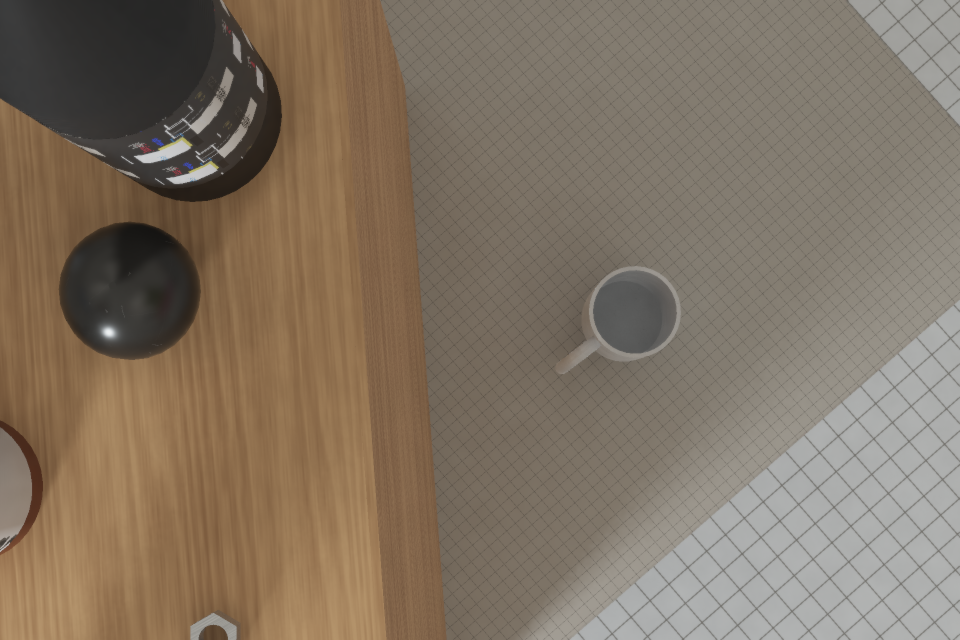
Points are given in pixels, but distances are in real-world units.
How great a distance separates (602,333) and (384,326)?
0.444 m

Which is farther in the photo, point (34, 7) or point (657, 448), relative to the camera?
point (657, 448)

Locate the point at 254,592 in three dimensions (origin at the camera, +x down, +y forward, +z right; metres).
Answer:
(0.116, 0.621, -0.096)

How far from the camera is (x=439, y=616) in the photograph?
107.7cm

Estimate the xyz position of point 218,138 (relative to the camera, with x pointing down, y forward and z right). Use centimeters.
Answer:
(-6.8, 54.4, -9.7)

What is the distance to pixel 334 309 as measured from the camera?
62.7cm

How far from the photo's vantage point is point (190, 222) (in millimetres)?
630

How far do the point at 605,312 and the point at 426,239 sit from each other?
0.156 m

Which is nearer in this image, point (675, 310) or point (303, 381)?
point (303, 381)

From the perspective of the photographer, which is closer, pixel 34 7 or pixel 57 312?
pixel 34 7

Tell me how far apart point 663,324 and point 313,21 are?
1.903ft

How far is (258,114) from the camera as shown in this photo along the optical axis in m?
0.579

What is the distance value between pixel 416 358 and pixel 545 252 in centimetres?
19.0

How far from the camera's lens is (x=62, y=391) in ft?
2.056

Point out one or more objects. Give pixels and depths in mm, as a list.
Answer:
- mug (627, 317): 1169 mm

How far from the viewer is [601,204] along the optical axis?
117.8 cm

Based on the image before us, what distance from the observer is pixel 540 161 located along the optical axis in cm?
118.1

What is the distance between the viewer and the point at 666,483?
1165 mm
